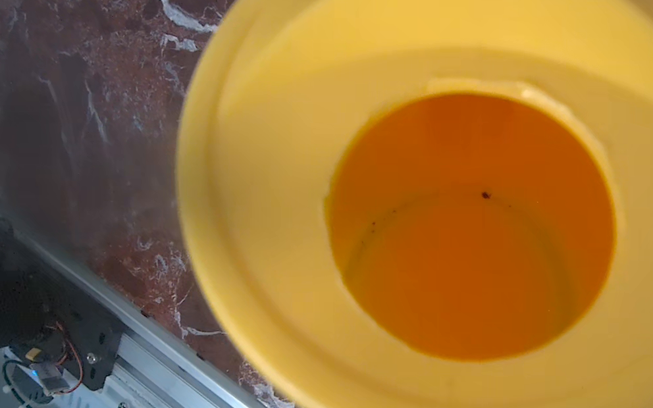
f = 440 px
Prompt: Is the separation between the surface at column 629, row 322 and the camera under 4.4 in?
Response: Yes.

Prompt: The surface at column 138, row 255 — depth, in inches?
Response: Roughly 16.9 in.

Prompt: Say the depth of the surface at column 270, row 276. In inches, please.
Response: Roughly 2.6 in.

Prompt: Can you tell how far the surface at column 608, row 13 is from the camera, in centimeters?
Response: Roughly 6.2 cm.

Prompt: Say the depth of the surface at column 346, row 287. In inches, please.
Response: Roughly 2.5 in.

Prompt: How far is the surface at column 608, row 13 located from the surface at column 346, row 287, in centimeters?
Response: Roughly 5.5 cm.

